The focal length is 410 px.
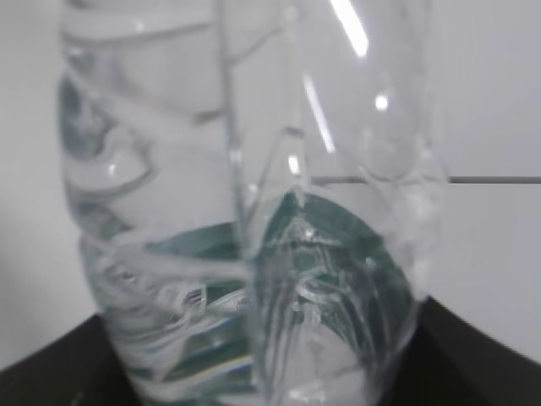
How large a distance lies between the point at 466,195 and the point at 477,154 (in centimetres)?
3.0

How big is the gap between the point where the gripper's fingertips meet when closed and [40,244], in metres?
0.18

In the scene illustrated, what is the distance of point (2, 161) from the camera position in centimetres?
21.9

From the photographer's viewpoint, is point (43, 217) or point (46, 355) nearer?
point (46, 355)

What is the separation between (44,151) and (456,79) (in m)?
0.28

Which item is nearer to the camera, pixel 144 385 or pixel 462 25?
pixel 144 385

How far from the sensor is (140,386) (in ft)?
0.27

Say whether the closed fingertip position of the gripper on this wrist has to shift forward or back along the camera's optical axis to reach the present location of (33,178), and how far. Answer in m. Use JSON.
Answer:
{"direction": "forward", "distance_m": 0.120}

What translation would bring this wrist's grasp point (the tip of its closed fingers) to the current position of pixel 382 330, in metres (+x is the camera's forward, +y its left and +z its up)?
(-0.027, -0.026, -0.007)

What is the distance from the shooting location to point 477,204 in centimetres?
29.4

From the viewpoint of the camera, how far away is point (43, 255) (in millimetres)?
248

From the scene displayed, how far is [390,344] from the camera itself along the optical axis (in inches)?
3.49

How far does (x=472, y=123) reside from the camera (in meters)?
0.29

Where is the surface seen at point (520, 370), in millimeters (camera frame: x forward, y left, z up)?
(64, -38, -28)

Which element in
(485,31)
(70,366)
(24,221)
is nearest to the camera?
(70,366)

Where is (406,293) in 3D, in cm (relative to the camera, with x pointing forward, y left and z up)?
(9.4, -3.0, -2.4)

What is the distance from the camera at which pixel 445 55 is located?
0.29m

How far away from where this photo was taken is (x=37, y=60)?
24.6 cm

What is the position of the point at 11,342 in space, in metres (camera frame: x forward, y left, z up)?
(0.221, 0.138, -0.082)

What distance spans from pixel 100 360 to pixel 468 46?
304mm

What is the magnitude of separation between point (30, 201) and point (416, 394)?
0.23 m

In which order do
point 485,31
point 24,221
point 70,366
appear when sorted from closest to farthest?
point 70,366
point 24,221
point 485,31

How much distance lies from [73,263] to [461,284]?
0.27 m

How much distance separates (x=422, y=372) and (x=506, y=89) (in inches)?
10.84

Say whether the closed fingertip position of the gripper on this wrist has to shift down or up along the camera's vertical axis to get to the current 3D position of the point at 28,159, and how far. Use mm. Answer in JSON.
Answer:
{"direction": "up", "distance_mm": 41}

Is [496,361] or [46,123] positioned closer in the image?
[496,361]

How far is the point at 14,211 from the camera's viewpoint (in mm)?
226
